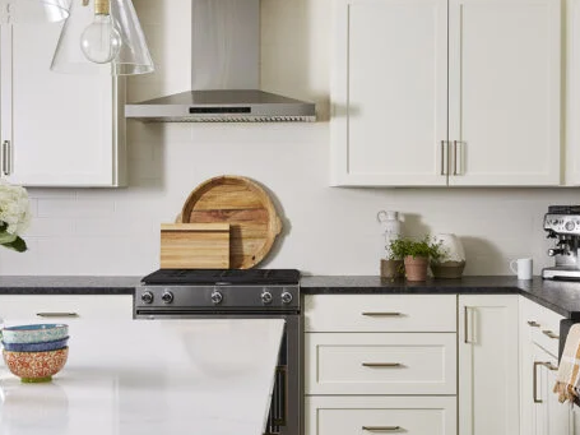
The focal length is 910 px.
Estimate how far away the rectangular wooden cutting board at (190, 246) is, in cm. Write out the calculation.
Opposite edges: (159, 246), (230, 246)
Real span ≈ 36.1 cm
Span in pixels = 230 - 159 = 71 px
Distance from the camera = focal length · real span / span in pixels = 910 · 36.1 / 71 = 462.7 cm
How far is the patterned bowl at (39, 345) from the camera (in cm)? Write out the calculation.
Opposite edges: (3, 348), (68, 343)
Real span ≈ 14.6 cm
Span in pixels = √((68 - 3)² + (348 - 343)²) = 65 px
Distance from the camera = focal length · real span / span in pixels = 910 · 14.6 / 65 = 204.4 cm
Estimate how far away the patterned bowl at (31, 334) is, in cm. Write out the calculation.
Opposite edges: (2, 336), (69, 330)
Real span ≈ 15.5 cm
Span in pixels = √((69 - 2)² + (336 - 330)²) = 67 px
Distance from the camera = focal length · real span / span in pixels = 910 · 15.5 / 67 = 210.5 cm
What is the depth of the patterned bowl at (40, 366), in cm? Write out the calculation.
Opposite edges: (5, 363), (67, 358)
Real span ≈ 14.2 cm
Span in pixels = √((67 - 5)² + (363 - 358)²) = 62 px
Distance from the camera = focal length · real span / span in pixels = 910 · 14.2 / 62 = 208.4 cm
